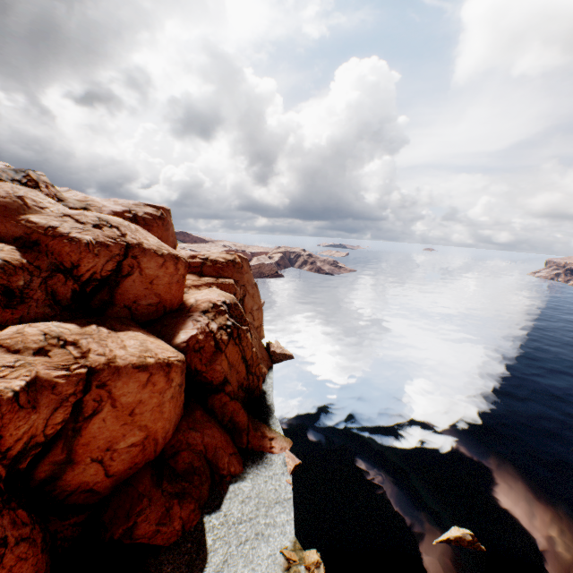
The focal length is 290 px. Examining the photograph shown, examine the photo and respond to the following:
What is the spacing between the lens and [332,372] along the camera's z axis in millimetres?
53375

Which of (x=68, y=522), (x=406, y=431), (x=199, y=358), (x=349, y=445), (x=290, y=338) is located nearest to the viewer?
(x=68, y=522)

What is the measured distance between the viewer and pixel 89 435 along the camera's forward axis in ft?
72.7

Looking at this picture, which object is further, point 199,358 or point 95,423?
point 199,358

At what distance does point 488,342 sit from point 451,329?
9.58 metres

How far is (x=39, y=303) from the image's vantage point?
25.2 metres

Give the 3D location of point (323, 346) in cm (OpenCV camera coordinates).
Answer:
(829, 1349, 6394)

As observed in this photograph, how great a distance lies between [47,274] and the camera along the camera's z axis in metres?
26.8

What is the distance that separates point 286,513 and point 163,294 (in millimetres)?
27387

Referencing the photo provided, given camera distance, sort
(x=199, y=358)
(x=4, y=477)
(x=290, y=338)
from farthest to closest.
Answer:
(x=290, y=338), (x=199, y=358), (x=4, y=477)

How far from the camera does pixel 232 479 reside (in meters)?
28.3

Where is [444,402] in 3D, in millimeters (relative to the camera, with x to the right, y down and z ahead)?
(25251, 18527, 45781)

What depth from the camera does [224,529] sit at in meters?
24.0

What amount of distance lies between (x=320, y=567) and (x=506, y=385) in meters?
47.4

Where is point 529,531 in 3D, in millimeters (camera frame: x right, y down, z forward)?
(22643, 22809, 26688)

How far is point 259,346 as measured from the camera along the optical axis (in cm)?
5406

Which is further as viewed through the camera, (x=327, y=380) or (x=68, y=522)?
(x=327, y=380)

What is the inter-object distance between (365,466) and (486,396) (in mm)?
29044

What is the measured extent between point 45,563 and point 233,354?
22.5m

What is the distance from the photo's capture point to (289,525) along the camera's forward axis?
1021 inches

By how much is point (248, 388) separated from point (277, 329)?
31.6 meters

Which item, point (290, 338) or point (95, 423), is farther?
point (290, 338)

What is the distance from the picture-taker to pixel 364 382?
165 feet
